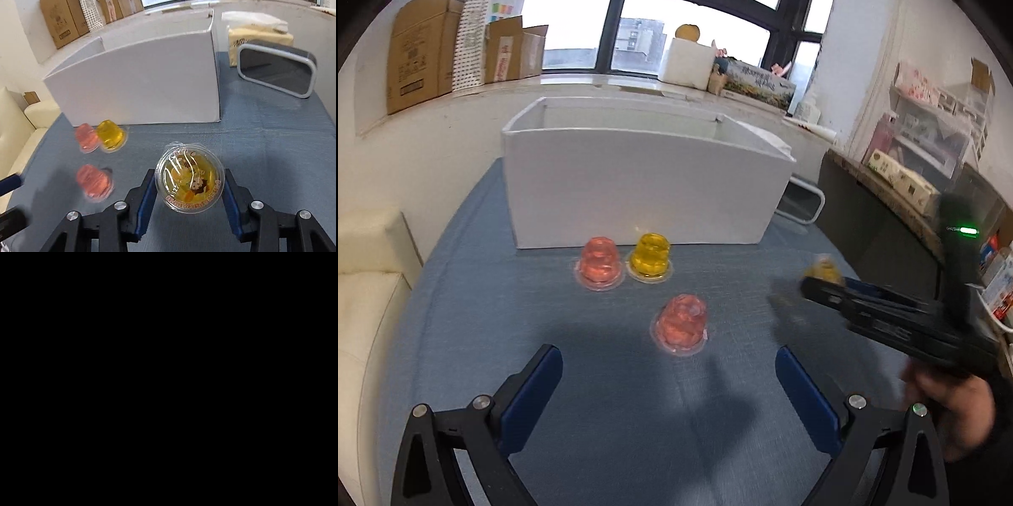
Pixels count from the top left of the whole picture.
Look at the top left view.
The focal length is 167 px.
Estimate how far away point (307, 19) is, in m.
0.309
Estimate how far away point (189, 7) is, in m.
0.381
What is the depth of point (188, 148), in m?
0.111
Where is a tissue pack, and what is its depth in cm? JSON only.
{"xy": [257, 38], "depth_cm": 25.6}
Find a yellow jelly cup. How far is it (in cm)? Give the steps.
Location: (190, 178)
Edges: (155, 176), (224, 181)
Span in the image = √((224 − 155)² + (181 − 176)²) = 69 px
True span ≈ 4.6 cm
Distance from the camera = focal length × true span / span in the image = 167 × 4.6 / 69 = 11.1 cm
